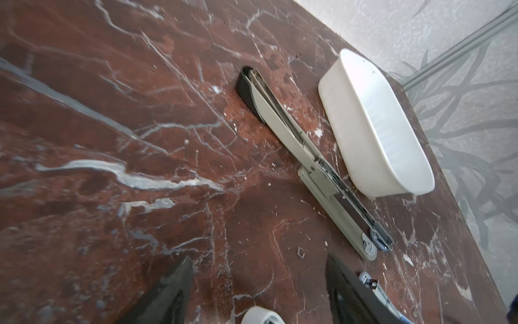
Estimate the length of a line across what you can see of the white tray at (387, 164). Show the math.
Real size ≈ 21.0 cm
Opposite edges: (336, 61), (400, 193)
Apparent size = sqrt((400 - 336)^2 + (193 - 61)^2) = 147 px
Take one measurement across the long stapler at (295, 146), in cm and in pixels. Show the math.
Real size ≈ 26.7 cm
Opposite edges: (239, 77), (377, 248)
Apparent size = sqrt((377 - 239)^2 + (248 - 77)^2) = 220 px
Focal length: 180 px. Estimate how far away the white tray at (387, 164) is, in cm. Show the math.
Distance = focal length * real size / apparent size = 180 * 21.0 / 147 = 25.7 cm
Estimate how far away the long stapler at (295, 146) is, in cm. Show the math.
Distance = focal length * real size / apparent size = 180 * 26.7 / 220 = 21.8 cm
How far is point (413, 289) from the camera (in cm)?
27.7
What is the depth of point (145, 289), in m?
0.124
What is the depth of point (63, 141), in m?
0.130
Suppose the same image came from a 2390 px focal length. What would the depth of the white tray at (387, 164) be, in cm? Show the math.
Distance = focal length * real size / apparent size = 2390 * 21.0 / 147 = 341.4 cm
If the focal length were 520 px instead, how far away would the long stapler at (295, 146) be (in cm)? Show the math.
Distance = focal length * real size / apparent size = 520 * 26.7 / 220 = 63.1 cm
